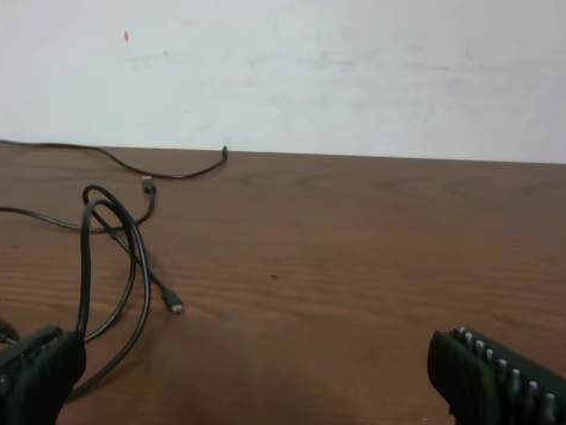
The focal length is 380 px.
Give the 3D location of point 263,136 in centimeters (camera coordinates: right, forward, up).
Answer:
(-3.2, 60.9, 12.1)

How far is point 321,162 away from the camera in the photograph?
23.65 inches

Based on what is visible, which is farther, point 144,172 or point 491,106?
point 491,106

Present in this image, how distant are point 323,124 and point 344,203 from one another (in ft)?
0.541

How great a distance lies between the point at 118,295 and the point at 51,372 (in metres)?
0.278

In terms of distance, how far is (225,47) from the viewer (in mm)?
541

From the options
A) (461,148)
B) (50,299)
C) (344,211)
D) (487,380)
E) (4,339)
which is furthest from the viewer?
(461,148)

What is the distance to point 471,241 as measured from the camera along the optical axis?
1.448ft

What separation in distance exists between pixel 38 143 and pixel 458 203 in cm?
64.5

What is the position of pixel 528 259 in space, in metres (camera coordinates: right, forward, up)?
(0.260, 0.420, -0.050)

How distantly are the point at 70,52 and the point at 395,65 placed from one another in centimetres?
47.2

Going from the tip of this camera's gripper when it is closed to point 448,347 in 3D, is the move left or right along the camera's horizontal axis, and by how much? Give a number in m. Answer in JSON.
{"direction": "right", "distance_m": 0.044}

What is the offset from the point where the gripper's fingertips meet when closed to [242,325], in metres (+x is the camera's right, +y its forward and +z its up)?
(-0.027, 0.219, -0.059)

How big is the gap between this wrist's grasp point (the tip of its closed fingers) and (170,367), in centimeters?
21.1

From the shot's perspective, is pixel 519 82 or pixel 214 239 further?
pixel 519 82

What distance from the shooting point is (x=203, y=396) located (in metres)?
0.259

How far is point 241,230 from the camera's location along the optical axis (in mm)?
429

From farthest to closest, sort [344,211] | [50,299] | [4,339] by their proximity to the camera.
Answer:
[344,211], [50,299], [4,339]

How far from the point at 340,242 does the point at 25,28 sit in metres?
0.527

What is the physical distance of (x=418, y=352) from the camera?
0.305 m

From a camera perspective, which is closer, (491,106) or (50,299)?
(50,299)

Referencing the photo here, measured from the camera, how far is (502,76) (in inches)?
22.59

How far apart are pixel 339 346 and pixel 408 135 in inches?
16.34

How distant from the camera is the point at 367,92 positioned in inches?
22.82

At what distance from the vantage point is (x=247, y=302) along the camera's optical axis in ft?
1.104

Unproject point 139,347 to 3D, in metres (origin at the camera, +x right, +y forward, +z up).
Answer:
(-0.111, 0.288, -0.104)

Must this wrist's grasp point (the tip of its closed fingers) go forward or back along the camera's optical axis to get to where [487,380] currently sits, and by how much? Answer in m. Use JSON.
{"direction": "back", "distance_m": 0.021}
